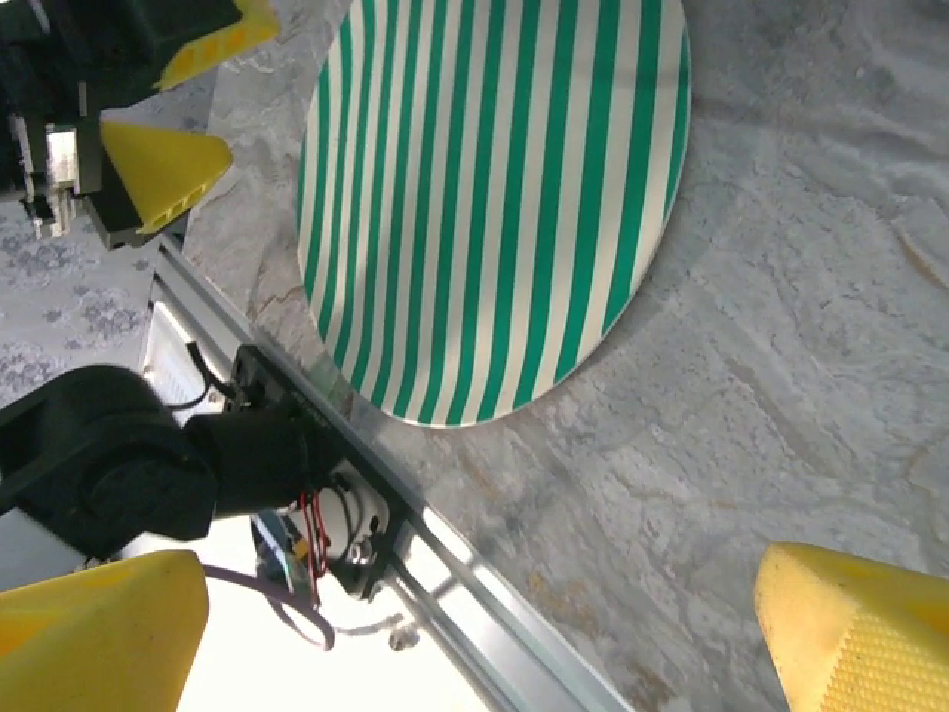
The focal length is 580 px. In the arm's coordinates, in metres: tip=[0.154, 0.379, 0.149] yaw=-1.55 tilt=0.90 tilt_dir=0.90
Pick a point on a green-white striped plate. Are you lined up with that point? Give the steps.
Green-white striped plate: at (496, 141)
Where the gripper would land, going straight down: (762, 485)
Error right in the image ≈ -0.100 m
Error up in the image ≈ 0.145 m
Image right, in the arm's axes = (cos(yaw), sin(yaw)) = (cos(-1.55), sin(-1.55)) = (0.021, -1.000)
Image up, in the arm's axes = (-sin(yaw), cos(yaw)) = (1.000, 0.021)
Move = error right · image right + error up · image up = -0.100 · (0.021, -1.000) + 0.145 · (1.000, 0.021) = (0.143, 0.103) m
New position = tip + move = (0.154, 0.379) + (0.143, 0.103) = (0.297, 0.482) m
Distance to move = √(0.143² + 0.103²) = 0.176 m
Lined up (within 0.02 m)? 0.176 ≥ 0.02, so no
